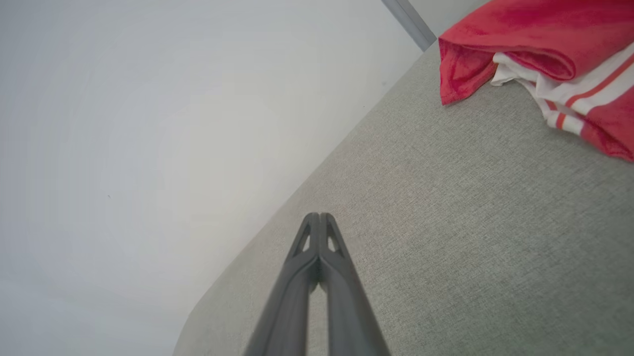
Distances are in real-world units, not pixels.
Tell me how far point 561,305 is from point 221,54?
542 mm

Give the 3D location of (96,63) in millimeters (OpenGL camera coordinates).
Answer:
(-393, 205, -424)

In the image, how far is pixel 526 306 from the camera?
126 mm

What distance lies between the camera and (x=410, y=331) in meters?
0.164

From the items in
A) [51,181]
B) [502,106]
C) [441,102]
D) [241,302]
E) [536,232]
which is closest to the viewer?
[536,232]

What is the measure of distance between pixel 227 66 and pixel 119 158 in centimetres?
30.1

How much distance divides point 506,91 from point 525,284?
0.159m

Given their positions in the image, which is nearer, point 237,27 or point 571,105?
point 571,105

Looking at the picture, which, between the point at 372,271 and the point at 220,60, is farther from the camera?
the point at 220,60

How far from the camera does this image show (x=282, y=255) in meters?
0.347

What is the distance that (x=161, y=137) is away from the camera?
19.69 inches

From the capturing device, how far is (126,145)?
498 mm

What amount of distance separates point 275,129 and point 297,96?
87 millimetres

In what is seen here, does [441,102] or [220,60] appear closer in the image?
[441,102]

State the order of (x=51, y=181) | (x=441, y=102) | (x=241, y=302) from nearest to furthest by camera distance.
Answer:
(x=441, y=102) → (x=241, y=302) → (x=51, y=181)

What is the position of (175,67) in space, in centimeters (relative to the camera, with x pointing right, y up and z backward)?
(-26.2, 20.5, -45.1)

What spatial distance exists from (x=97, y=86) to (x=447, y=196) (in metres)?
0.597

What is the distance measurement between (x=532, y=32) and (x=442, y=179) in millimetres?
128

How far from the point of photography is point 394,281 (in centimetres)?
19.2

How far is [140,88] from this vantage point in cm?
45.7

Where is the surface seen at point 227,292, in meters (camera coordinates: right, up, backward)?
(-0.160, -0.210, -0.444)

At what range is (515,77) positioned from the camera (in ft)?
0.657

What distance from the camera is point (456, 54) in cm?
23.9
